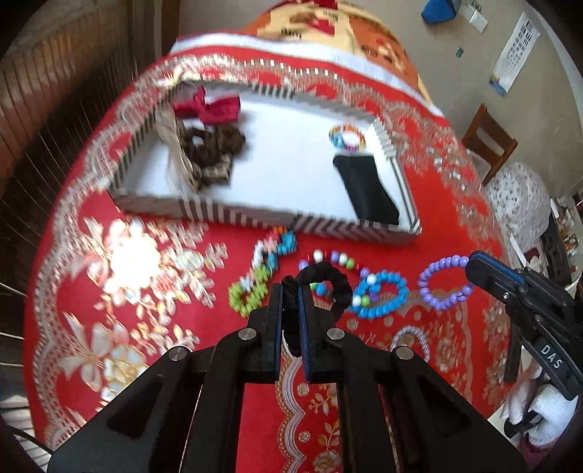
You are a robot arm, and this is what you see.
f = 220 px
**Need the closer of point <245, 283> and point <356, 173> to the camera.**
From the camera's viewpoint, the closer of point <245, 283> and point <356, 173> is point <245, 283>.

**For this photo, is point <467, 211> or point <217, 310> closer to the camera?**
Of point <217, 310> and point <467, 211>, the one nearer the lens is point <217, 310>.

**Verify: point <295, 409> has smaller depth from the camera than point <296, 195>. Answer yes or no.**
yes

